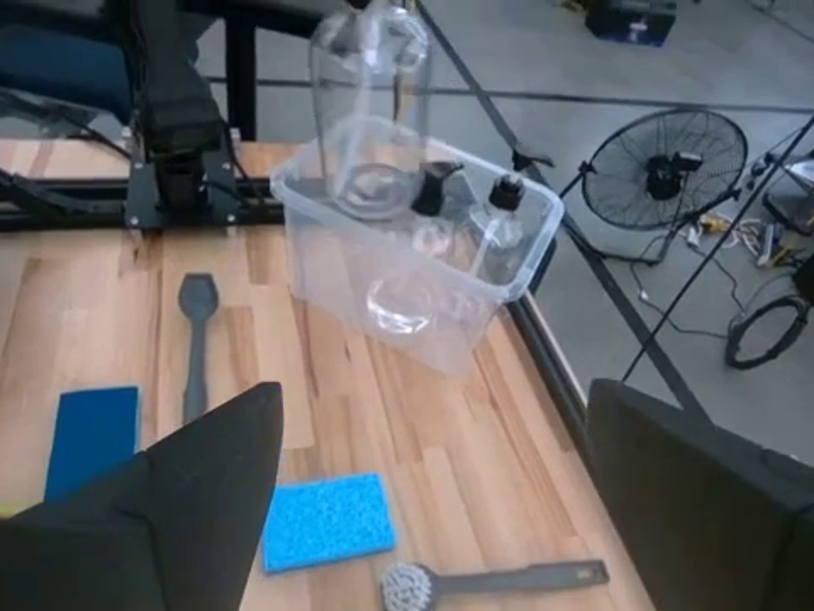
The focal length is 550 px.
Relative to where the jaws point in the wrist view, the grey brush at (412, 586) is 10.8 in down.
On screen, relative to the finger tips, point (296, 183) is higher.
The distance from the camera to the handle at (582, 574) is 17.9 in.
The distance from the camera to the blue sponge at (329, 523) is 17.1 in.
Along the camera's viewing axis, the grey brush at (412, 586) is 15.7 in out.
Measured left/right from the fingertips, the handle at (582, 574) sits 6.0 in right.
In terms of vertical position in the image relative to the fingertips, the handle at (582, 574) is further down.
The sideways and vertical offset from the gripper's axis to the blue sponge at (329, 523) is 2.2 in left and 10.1 in down.
